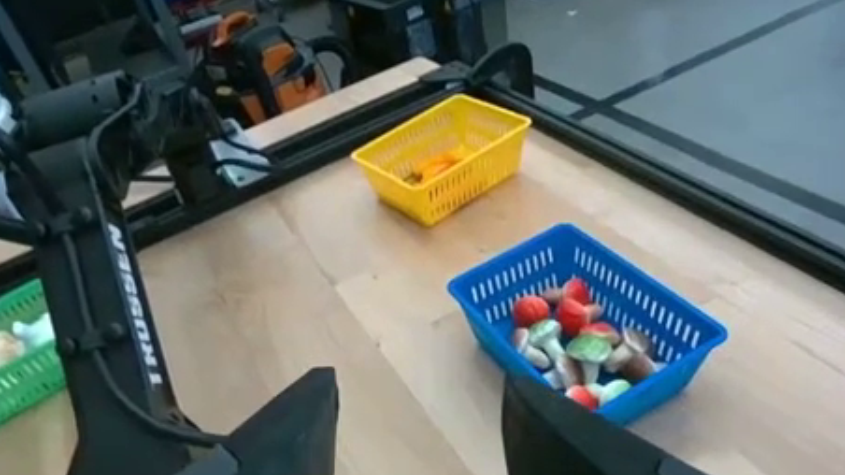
Q1. Which is closer: the yellow basket at (466, 128), the blue basket at (561, 255)?
A1. the blue basket

Q2. the yellow basket at (466, 128) how wide
A2. roughly 162 millimeters

